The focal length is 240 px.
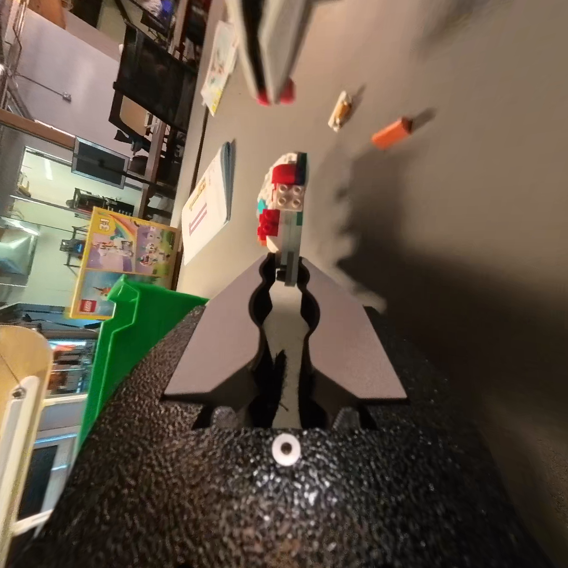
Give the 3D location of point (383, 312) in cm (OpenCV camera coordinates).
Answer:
(5.0, 1.4, 12.0)

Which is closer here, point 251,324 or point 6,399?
point 251,324

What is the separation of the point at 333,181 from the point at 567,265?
0.12m

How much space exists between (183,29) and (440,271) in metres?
3.18

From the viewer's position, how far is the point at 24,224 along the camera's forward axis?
4590 mm

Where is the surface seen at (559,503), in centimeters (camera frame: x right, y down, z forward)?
(7.9, 6.3, 6.8)

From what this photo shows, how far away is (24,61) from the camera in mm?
4678

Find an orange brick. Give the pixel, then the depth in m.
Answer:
[390,135], 0.125 m

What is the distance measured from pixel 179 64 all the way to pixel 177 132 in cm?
44.4

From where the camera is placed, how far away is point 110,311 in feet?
1.37

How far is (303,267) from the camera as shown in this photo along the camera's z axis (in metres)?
0.12

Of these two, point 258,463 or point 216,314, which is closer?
point 258,463

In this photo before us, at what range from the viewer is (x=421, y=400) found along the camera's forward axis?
63 millimetres

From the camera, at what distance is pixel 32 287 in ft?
15.88

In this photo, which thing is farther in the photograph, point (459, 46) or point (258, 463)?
point (459, 46)

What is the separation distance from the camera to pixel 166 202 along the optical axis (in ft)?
9.88

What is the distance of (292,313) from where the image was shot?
174mm

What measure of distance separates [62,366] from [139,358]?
6471mm
